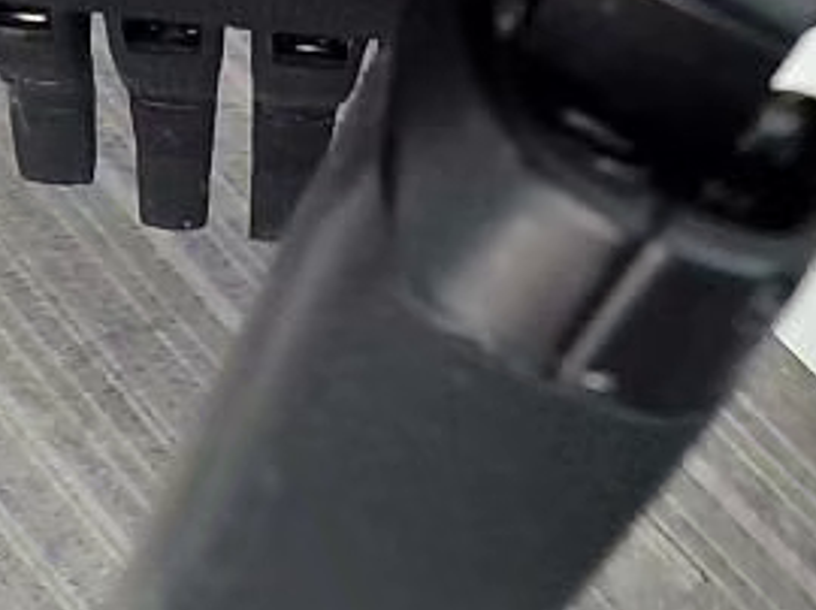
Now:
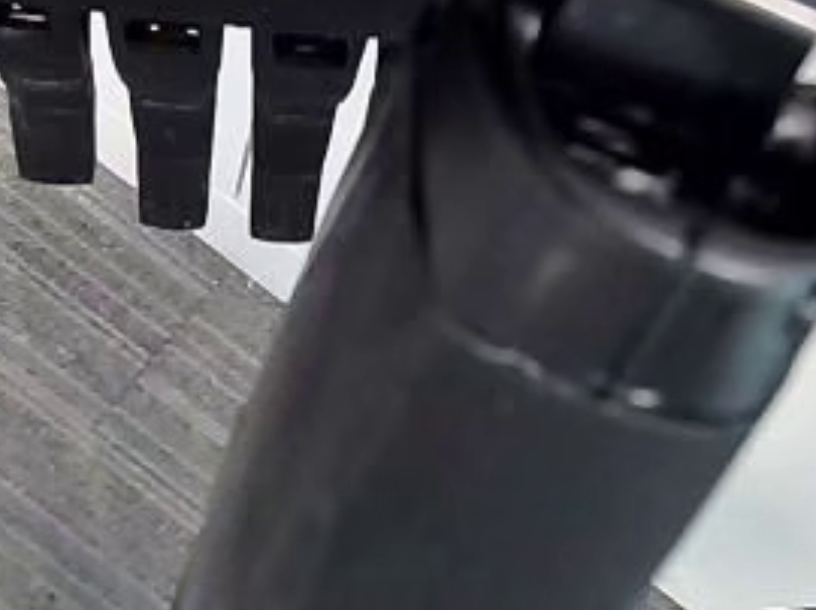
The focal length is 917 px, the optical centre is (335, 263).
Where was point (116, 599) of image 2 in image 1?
hidden
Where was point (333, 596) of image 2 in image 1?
on the gripper
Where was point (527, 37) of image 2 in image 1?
on the gripper
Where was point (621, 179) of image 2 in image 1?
on the gripper
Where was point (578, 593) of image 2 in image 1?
on the gripper
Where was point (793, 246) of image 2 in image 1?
on the gripper
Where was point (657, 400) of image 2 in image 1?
on the gripper
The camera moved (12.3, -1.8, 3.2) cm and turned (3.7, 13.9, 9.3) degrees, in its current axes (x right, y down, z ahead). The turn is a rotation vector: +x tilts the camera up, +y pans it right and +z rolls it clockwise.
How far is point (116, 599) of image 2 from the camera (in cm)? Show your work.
Match in image 1: hidden, so can't triangulate
Estimated depth ≈ 59.9 cm
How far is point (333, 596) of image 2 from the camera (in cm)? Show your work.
Match in image 1: it moves with the camera, so can't triangulate
Estimated depth ≈ 6.6 cm
